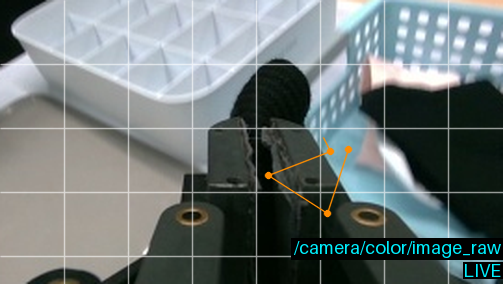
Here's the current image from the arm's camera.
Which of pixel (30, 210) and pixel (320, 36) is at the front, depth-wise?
Pixel (30, 210)
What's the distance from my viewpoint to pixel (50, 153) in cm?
Approx. 38.5 centimeters
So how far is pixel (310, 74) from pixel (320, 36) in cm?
Approx. 12.7 centimeters
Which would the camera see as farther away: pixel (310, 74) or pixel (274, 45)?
Pixel (274, 45)
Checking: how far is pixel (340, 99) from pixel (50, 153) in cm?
Approx. 27.9 centimeters
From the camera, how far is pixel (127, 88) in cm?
Approx. 31.7 centimeters
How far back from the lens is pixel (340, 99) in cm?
Approx. 33.5 centimeters
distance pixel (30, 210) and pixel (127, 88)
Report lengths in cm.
Approx. 13.8 centimeters
